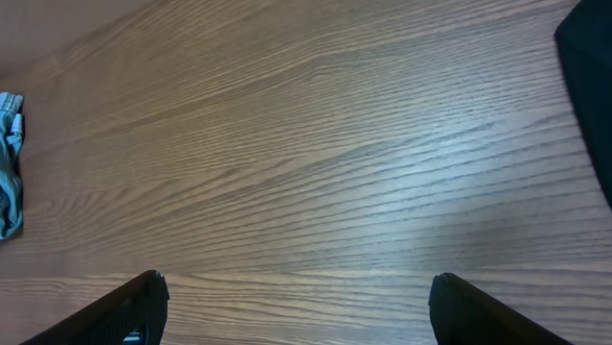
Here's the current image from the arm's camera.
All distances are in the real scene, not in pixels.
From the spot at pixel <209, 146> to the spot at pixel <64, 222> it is 31.0 cm.
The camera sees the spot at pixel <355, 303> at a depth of 33.0 cm.
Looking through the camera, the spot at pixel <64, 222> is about 52.5 cm away.
